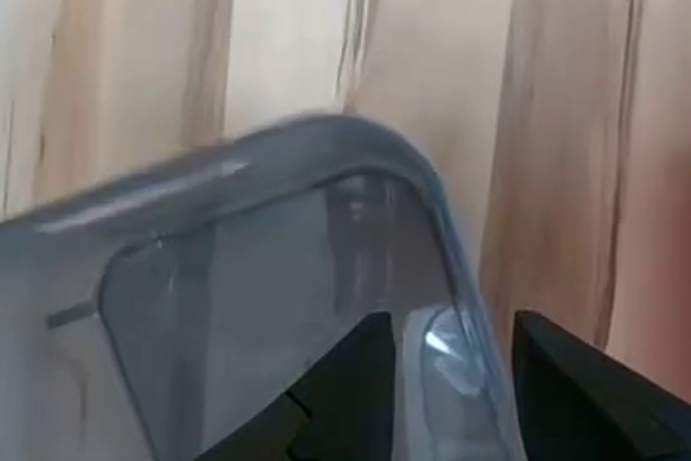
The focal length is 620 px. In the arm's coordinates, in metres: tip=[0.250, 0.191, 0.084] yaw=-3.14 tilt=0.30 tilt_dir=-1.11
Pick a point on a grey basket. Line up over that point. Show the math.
Grey basket: at (444, 346)
Where the gripper would land: (467, 265)
Offset right in the picture ~ -0.007 m
Offset up in the picture ~ -0.027 m
Picture right, in the arm's axes = (cos(yaw), sin(yaw)) = (cos(-3.14), sin(-3.14)) = (-1.000, -0.002)
Picture up, in the arm's axes = (-sin(yaw), cos(yaw)) = (0.002, -1.000)
Move = offset right * picture right + offset up * picture up = -0.007 * (-1.000, -0.002) + (-0.027) * (0.002, -1.000) = (0.007, 0.027) m
New position = tip + move = (0.250, 0.191) + (0.007, 0.027) = (0.257, 0.218) m
Distance to move = sqrt(0.007**2 + 0.027**2) = 0.028 m
Lined up already (within 0.02 m)? 0.028 >= 0.02, so no
